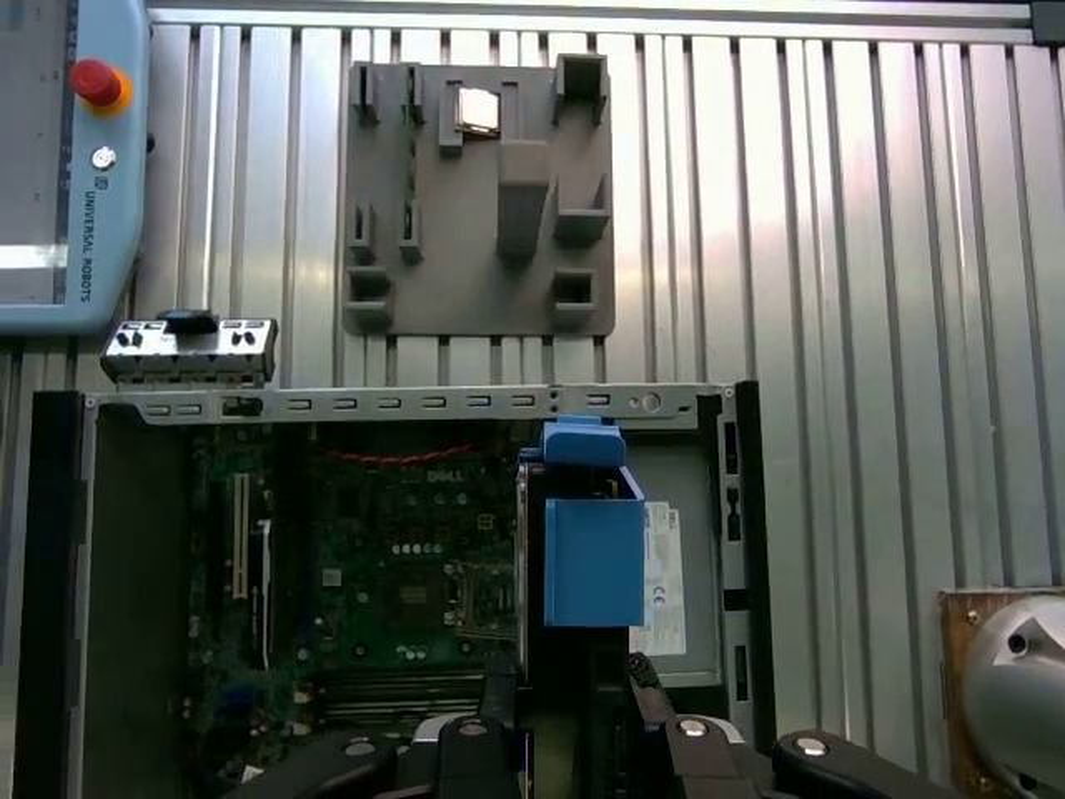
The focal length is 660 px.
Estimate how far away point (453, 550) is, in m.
0.47
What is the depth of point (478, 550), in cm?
47.0
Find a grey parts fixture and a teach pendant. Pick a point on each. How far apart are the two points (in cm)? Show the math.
Grey parts fixture: at (483, 190), depth ≈ 50.8 cm
Teach pendant: at (69, 150), depth ≈ 46.7 cm
Offset in the image plane ≈ 29.6 cm
Depth offset = 50.8 − 46.7 = 4.1 cm
Straight-line distance = √(offset in the image plane² + depth offset²) = √(29.6² + 4.1²) = 29.9 cm
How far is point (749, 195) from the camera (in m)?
0.53
